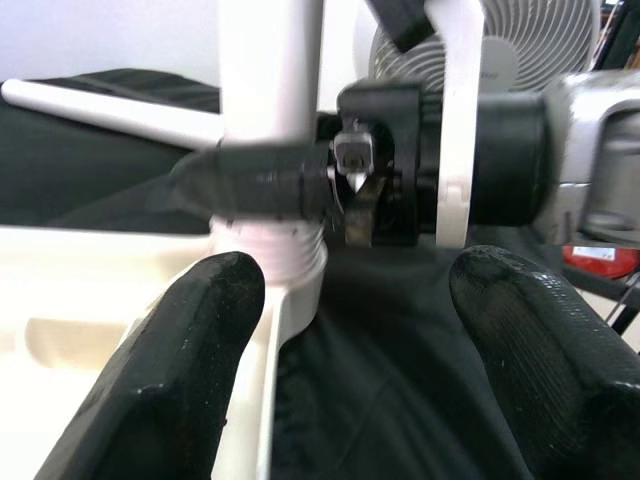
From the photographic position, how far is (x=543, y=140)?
11.8 cm

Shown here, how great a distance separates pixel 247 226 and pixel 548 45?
14.98 inches

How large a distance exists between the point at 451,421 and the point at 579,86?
0.123 m

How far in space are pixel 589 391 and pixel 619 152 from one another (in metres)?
0.080

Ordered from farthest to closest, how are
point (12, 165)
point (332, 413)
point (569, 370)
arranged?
point (12, 165)
point (332, 413)
point (569, 370)

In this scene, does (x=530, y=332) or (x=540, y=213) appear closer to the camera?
(x=530, y=332)

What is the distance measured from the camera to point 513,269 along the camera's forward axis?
77mm

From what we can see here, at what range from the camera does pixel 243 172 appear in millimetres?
137

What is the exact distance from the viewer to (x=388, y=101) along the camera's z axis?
0.123 meters

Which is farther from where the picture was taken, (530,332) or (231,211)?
(231,211)

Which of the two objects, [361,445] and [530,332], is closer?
[530,332]

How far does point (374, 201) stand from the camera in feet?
0.409

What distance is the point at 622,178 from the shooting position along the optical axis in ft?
0.360

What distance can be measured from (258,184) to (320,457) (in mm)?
98

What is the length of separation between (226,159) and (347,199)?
0.045 m

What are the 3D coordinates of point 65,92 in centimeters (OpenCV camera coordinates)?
(-22.2, -12.6, 34.2)

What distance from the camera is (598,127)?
107 mm

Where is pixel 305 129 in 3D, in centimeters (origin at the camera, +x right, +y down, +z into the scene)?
(-0.7, -4.0, 14.5)

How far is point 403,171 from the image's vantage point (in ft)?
0.405

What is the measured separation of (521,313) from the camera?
0.070 metres

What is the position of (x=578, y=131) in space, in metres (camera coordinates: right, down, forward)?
(0.068, -0.029, 0.108)

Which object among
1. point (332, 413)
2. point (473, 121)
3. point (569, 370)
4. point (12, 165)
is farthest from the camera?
point (12, 165)

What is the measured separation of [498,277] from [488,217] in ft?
0.192
